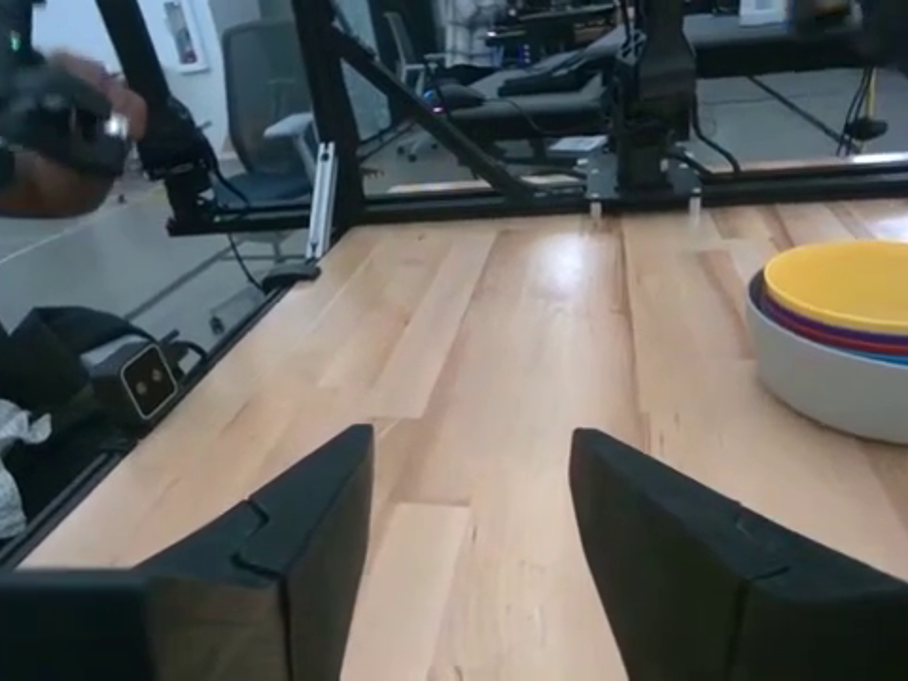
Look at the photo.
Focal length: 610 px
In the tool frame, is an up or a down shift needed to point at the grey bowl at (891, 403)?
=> You'd move down.
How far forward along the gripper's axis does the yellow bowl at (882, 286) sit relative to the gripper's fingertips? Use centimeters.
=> About 27.3 cm.
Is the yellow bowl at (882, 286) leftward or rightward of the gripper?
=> That's right.
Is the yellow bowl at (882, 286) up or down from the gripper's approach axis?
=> Move down.
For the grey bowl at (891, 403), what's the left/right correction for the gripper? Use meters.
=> It comes to 0.225 m right.
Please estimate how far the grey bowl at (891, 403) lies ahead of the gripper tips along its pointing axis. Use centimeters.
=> The grey bowl at (891, 403): 18.4 cm.
